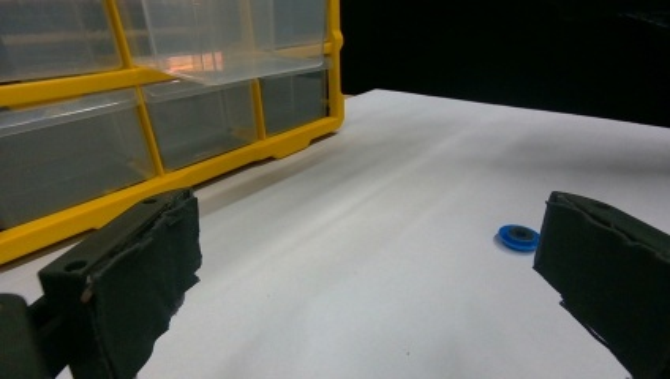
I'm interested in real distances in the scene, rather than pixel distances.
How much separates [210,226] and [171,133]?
0.10 meters

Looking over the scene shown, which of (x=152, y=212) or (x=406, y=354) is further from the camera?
(x=406, y=354)

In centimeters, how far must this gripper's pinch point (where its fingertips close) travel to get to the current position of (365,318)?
10.6

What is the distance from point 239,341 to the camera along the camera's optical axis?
0.604 ft

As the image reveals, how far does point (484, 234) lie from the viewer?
0.870 ft

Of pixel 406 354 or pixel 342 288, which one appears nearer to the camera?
pixel 406 354

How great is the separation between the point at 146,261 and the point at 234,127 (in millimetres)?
312

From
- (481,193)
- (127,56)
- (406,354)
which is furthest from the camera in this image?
(481,193)

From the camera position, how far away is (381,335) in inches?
7.33

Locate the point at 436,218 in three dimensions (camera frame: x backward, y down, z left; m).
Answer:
(-0.286, 0.024, -0.085)

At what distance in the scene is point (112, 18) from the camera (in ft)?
0.83

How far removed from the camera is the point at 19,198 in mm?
244

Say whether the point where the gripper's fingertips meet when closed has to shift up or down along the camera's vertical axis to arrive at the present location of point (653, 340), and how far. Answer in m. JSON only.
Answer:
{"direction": "down", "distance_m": 0.021}

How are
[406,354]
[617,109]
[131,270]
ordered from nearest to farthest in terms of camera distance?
[131,270]
[406,354]
[617,109]

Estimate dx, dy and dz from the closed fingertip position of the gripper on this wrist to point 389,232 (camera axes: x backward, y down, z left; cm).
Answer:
(-15.8, 2.7, -3.3)

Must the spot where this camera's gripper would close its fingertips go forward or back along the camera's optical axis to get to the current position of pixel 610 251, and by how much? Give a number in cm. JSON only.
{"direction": "back", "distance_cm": 4.4}

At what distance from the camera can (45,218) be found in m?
0.26

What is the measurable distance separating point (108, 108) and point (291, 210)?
0.537 ft

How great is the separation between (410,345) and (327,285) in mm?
63

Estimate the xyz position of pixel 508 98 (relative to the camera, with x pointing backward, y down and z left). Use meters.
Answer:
(-0.616, -0.165, -0.312)

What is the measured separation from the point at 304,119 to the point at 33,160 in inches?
10.76

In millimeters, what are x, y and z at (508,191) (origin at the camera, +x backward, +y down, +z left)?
(-325, 2, -164)

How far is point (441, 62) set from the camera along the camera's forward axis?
26.09 inches

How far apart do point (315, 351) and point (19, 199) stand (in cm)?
23.9

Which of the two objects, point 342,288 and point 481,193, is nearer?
point 342,288

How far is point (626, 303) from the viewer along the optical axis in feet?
0.22

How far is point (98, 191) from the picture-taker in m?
0.28
